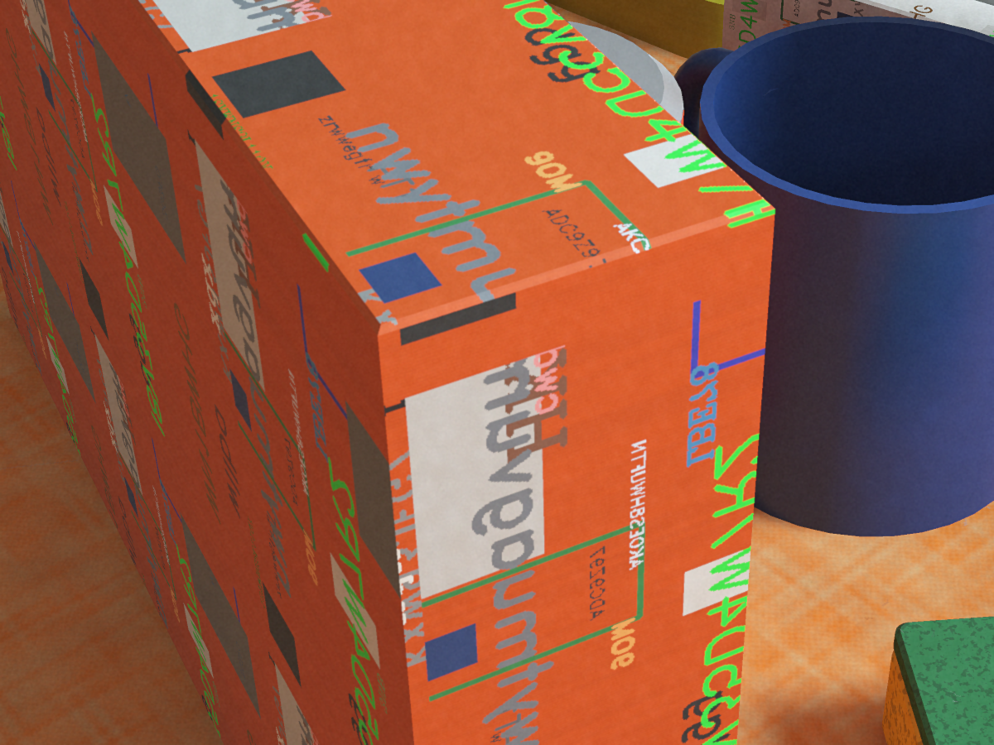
Q1. Can you tell how far the spot at pixel 354,382 is from the camera?
A1. 228 mm

Q2. Estimate the camera's range to the mug at 866,273.
A2. 416 mm

Q3. Is the spot at pixel 362,718 less than 540 mm away from where the picture was taken?
A3. yes

Q4. Distance of the mug at 866,273 relative to the spot at pixel 354,382?
A4. 213 mm

